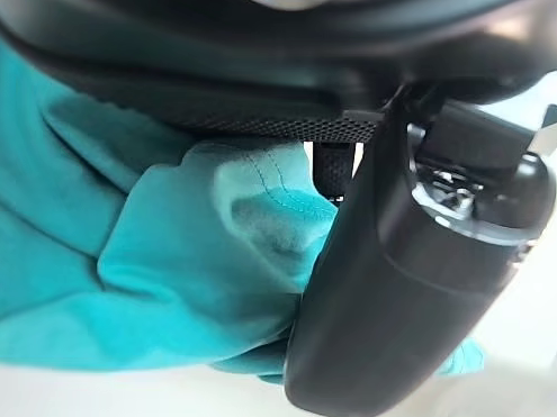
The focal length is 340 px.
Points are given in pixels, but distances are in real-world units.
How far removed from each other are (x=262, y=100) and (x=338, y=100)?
0.02m

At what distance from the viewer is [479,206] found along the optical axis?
0.201 ft

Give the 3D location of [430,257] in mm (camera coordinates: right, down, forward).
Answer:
(29, 10, 63)

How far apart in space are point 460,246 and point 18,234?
0.11 metres

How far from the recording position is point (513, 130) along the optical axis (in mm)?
56

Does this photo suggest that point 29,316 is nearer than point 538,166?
No

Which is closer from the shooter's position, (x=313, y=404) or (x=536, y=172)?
(x=536, y=172)

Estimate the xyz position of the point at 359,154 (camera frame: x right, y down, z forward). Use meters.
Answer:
(0.034, -0.023, 0.140)

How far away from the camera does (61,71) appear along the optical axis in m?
0.07

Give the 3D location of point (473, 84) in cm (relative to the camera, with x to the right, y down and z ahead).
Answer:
(3.5, -2.2, 5.7)

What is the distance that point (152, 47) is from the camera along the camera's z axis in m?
0.07

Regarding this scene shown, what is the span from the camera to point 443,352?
81 millimetres

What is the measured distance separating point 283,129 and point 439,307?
5.9cm

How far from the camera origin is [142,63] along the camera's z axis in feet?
0.23

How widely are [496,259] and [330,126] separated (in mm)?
60

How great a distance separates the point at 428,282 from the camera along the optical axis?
0.215 feet

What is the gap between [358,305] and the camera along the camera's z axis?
7.6 centimetres

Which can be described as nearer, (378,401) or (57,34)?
(57,34)

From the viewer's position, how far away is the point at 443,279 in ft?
0.21

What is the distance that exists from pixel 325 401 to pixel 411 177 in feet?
0.23

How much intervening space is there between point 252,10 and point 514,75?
1.78 inches
